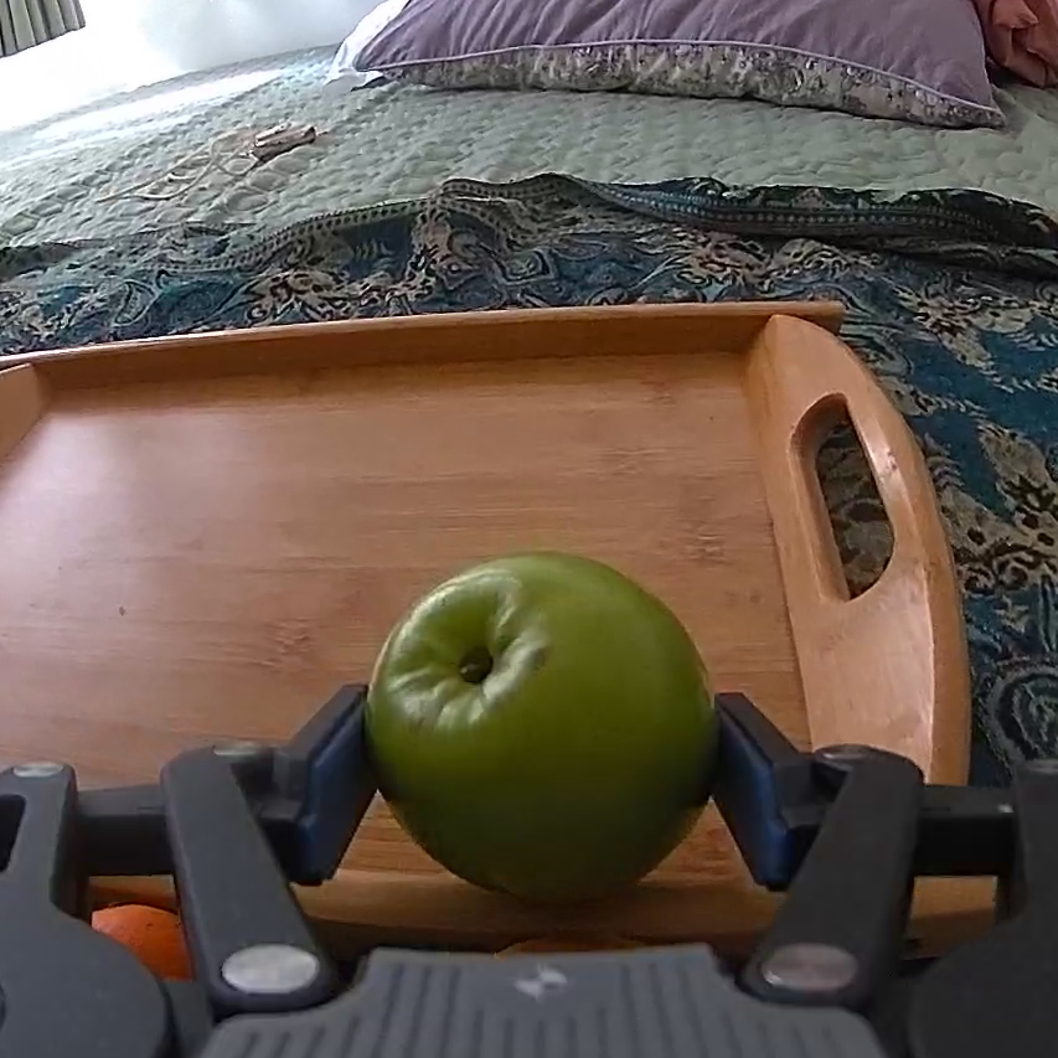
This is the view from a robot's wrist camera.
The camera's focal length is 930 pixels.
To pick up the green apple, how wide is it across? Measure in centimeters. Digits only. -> 4.4
